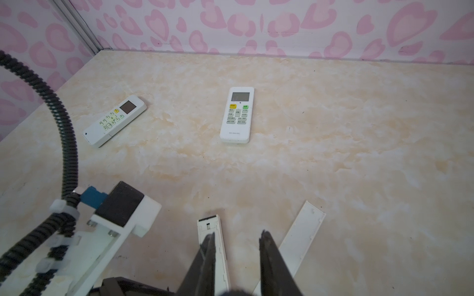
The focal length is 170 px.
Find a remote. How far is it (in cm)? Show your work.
Location: (237, 113)
Opposite edges: (224, 113), (251, 116)
Span in pixels = √((251 − 224)² + (116 − 113)²) = 27 px
True span ≈ 5.3 cm
Distance from the camera = focal length × true span / span in pixels = 170 × 5.3 / 27 = 33.4 cm
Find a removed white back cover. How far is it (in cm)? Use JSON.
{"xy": [293, 248], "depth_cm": 21.4}
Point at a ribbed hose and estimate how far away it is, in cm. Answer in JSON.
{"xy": [61, 222], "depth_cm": 12.1}
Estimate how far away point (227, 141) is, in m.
0.301
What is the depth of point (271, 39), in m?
0.435
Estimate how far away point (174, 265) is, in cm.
22.1
